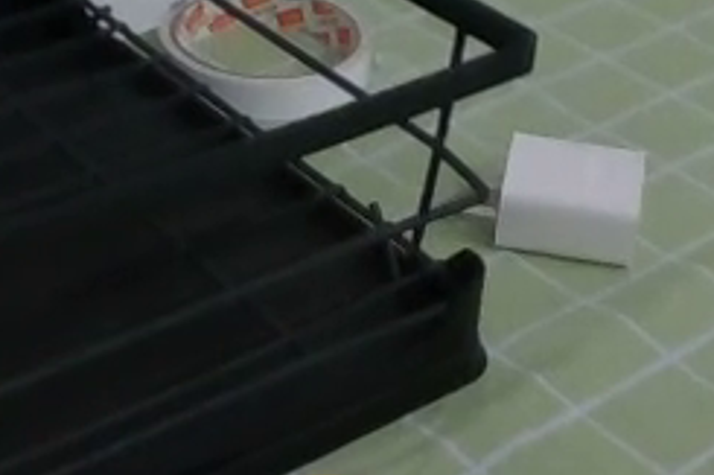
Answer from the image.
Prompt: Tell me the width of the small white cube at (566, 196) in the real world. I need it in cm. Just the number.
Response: 5.1

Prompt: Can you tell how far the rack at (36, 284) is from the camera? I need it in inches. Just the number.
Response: 24.0

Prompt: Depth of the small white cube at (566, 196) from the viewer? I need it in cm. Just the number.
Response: 65.8

